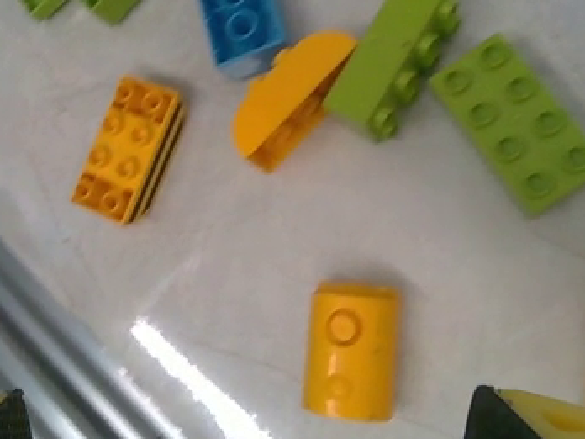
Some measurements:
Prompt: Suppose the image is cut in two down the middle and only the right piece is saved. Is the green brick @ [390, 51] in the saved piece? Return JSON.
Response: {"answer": "yes"}

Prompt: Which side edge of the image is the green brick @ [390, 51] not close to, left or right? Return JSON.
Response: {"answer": "left"}

